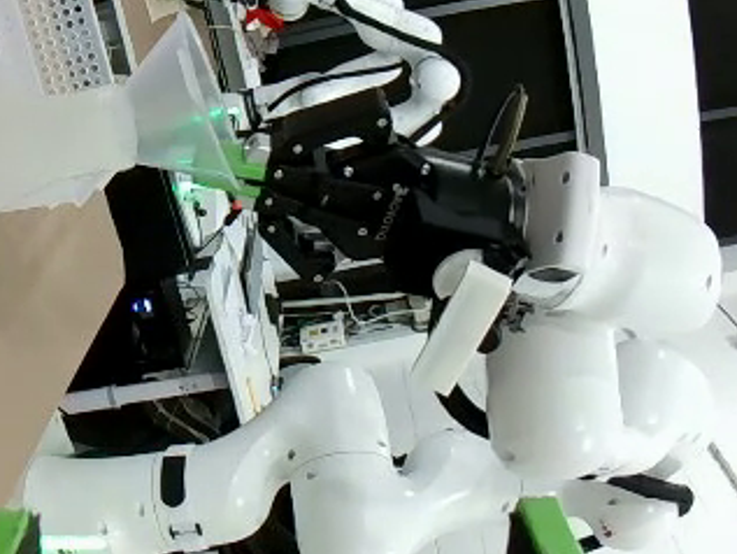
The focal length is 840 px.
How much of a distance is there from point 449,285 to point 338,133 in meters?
0.101

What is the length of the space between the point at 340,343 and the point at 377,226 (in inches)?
183.74

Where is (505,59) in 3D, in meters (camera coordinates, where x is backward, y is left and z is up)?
(-4.575, -0.781, 1.210)

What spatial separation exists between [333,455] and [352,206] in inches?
16.41

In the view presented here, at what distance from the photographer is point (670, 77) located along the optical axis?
445.1 cm

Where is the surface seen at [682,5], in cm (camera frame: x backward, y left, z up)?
(-430.9, -176.6, 149.2)

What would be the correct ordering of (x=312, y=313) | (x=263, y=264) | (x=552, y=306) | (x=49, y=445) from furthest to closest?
(x=312, y=313), (x=263, y=264), (x=49, y=445), (x=552, y=306)

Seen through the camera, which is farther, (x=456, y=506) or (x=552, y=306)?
(x=456, y=506)

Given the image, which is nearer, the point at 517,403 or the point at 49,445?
the point at 517,403

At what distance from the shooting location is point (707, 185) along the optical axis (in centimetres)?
482.6

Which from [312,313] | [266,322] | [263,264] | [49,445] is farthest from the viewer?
[312,313]

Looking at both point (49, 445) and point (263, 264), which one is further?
point (263, 264)

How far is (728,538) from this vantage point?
316.1 centimetres

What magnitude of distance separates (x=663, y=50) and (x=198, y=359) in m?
3.323

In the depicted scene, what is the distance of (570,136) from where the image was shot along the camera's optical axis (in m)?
4.782

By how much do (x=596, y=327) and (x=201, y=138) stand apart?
0.290m

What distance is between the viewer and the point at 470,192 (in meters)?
0.459

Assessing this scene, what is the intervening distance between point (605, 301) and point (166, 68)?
11.85 inches

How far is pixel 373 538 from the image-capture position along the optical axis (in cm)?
78.0

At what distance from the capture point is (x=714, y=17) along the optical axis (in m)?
4.425

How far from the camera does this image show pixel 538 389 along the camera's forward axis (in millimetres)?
550

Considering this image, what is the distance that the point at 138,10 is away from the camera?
5.874 ft

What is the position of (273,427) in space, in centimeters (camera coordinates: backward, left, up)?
(-86.4, 9.8, -15.7)
